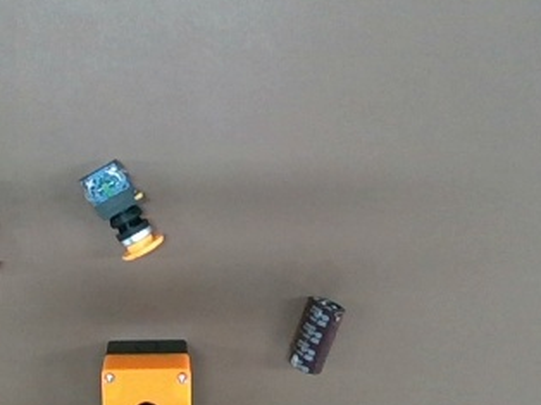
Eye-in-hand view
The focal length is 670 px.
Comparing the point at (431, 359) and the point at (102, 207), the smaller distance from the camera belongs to the point at (102, 207).
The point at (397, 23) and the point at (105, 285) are 13.0 in apart.
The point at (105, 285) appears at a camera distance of 22.5 in.
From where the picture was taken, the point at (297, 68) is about 22.1 in away.
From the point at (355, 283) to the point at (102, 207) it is 9.2 in.
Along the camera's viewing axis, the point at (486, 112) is 23.6 in out.
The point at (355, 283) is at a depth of 24.0 in.
